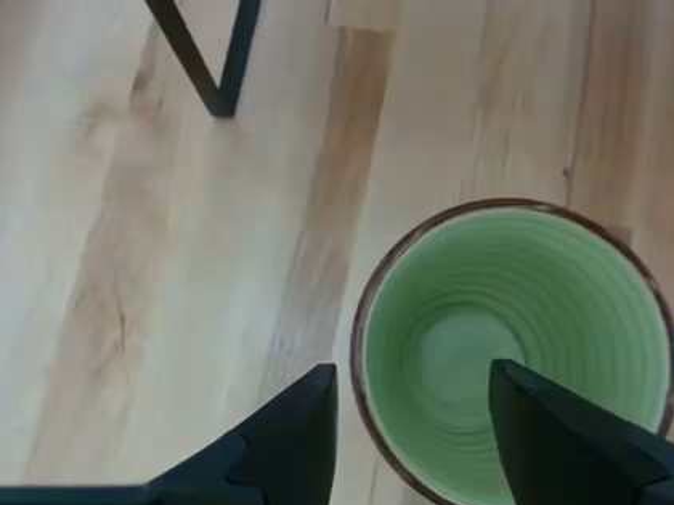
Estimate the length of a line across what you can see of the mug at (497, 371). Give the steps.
Real span ~ 9.0 cm
Endpoints: (398, 473), (623, 244)
Apparent span = sqrt((623 - 398)**2 + (473 - 244)**2) = 321 px
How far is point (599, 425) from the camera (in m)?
0.073
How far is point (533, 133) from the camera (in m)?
0.266
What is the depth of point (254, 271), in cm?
25.4
